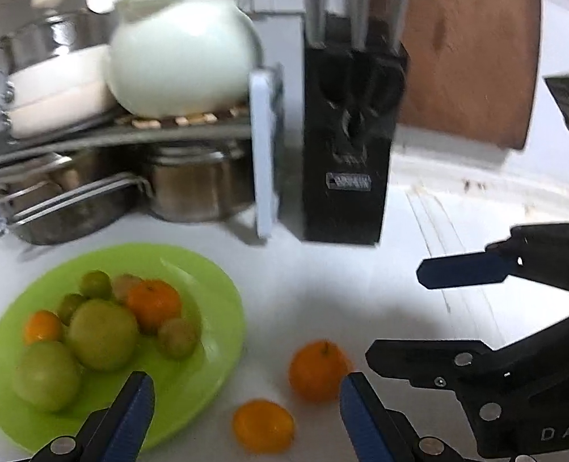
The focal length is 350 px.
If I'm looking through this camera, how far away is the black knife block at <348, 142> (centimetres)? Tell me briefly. Relative to the camera, the black knife block at <348, 142> sits at a depth of 31.5cm.
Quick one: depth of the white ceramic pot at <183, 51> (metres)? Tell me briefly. In camera coordinates, the white ceramic pot at <183, 51> has a depth of 0.260m.
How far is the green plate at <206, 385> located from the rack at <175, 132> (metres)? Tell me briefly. The real-world distance between the green plate at <206, 385> and the rack at <175, 132> is approximately 0.215m.
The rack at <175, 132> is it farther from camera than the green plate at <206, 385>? Yep
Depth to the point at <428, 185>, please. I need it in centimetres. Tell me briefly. The range from the camera to the point at <428, 185> is 50.7cm.
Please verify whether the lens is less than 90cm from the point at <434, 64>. Yep
